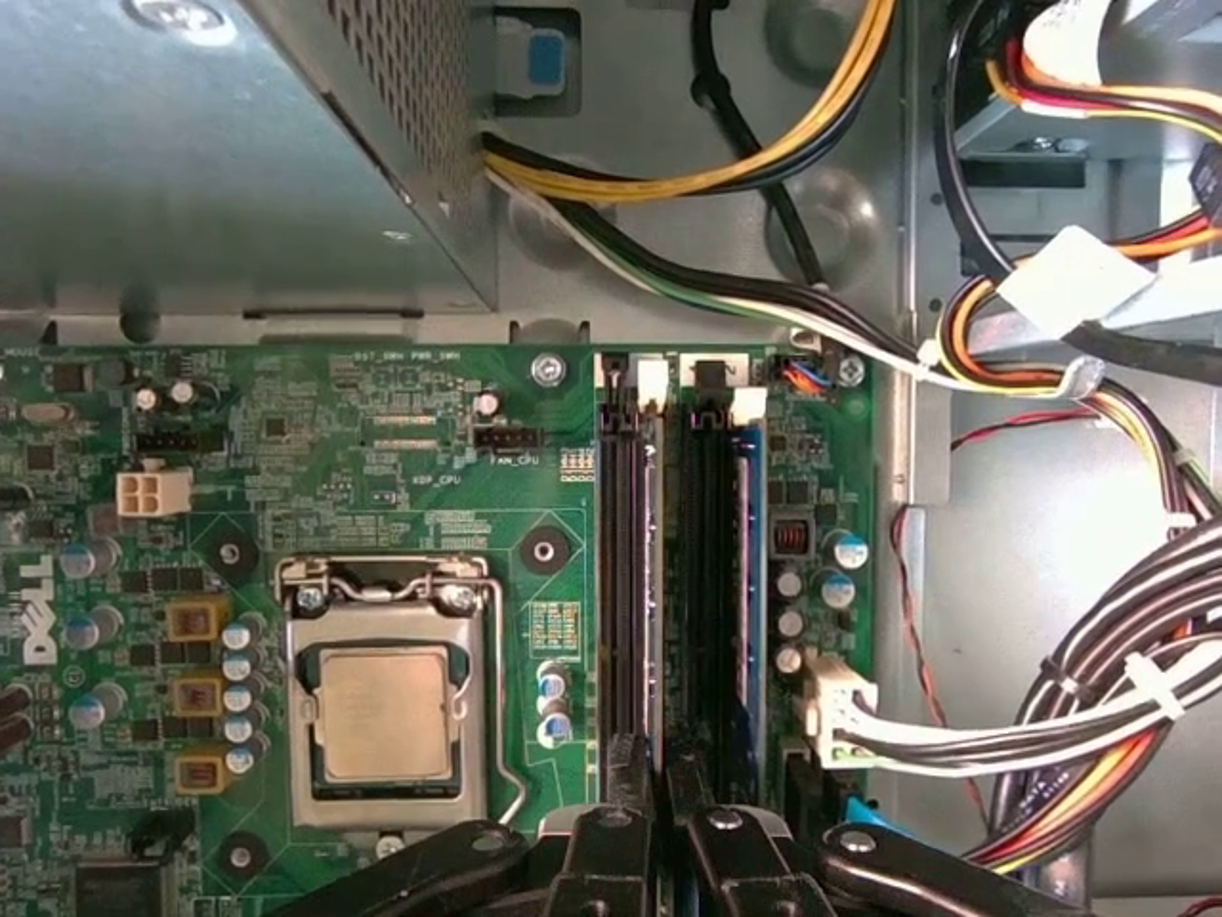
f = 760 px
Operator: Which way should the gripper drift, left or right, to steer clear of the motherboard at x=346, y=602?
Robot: right
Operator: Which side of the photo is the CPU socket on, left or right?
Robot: left
